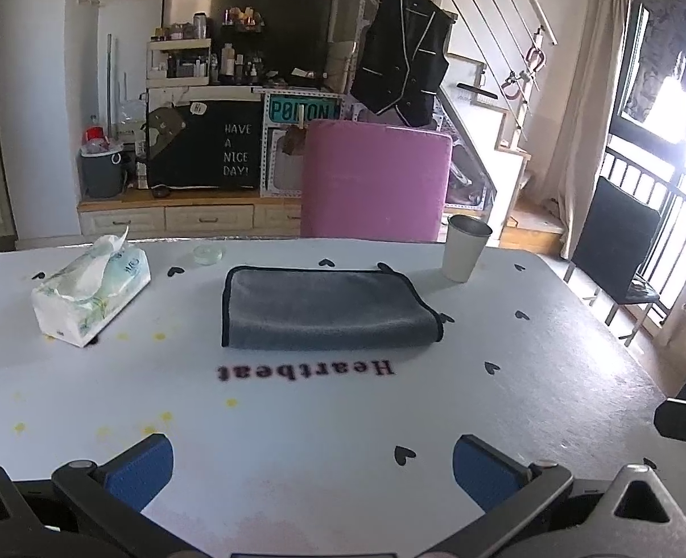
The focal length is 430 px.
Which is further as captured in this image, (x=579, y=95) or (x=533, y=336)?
(x=579, y=95)

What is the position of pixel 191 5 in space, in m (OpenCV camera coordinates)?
(-0.792, -1.575, 1.917)

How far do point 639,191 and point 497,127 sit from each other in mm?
1185

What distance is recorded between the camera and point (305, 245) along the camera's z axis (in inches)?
30.87

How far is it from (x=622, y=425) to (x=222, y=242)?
73.0cm

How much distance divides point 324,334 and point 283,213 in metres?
1.83

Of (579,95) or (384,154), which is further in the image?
(579,95)

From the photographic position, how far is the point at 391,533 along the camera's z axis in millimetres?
339

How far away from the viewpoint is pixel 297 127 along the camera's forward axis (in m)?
2.05

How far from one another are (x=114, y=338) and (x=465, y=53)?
87.26 inches

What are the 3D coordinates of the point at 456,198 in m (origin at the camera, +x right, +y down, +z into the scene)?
(0.696, -0.504, 2.521)

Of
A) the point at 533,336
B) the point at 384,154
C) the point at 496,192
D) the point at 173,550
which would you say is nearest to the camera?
the point at 173,550

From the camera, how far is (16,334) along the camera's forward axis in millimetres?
467

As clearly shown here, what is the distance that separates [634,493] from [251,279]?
23.87 inches

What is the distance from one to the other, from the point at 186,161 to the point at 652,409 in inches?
87.01

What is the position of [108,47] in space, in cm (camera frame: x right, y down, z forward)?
(-129.3, -139.9, 191.8)

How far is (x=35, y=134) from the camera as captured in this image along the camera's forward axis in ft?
5.51

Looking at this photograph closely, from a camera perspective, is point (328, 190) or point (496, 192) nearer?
point (328, 190)

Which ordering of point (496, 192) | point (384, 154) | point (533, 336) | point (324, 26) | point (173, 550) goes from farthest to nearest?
point (496, 192), point (324, 26), point (384, 154), point (533, 336), point (173, 550)

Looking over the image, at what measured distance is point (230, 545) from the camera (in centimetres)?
30.4

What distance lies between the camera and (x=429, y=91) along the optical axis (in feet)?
6.65

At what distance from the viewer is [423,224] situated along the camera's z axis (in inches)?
88.32

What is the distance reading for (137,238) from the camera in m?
2.14
